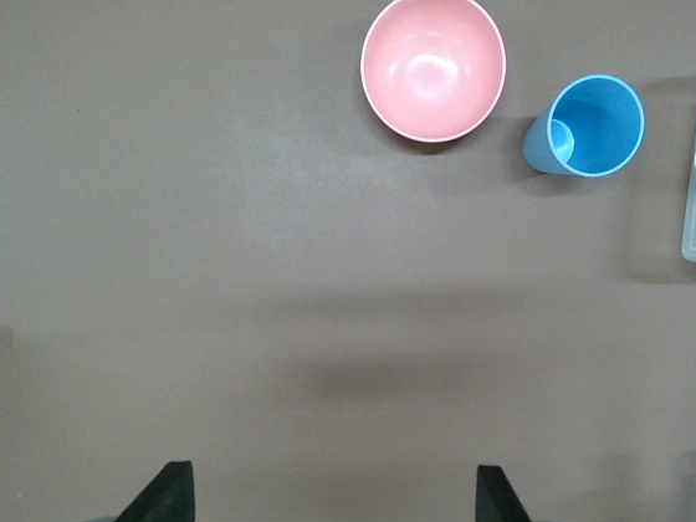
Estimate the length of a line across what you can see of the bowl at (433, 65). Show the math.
Real span ~ 13.5 cm
Edge pixels: (361, 71), (505, 71)
Span in pixels = 505 - 361 = 144 px
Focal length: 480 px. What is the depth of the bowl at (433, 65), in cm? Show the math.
Depth = focal length * real span / span in pixels = 480 * 13.5 / 144 = 45.0 cm
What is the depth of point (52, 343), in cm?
53.3
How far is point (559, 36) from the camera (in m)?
0.490
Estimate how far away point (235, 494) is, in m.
0.566
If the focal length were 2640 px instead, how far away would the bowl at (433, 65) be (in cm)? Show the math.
Depth = focal length * real span / span in pixels = 2640 * 13.5 / 144 = 247.5 cm
